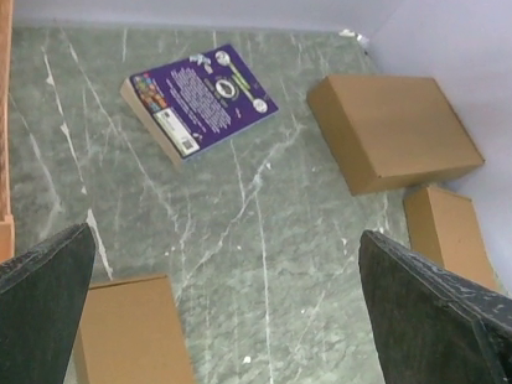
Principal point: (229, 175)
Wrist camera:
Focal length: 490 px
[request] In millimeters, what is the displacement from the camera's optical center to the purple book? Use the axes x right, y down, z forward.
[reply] (-30, -108, 670)
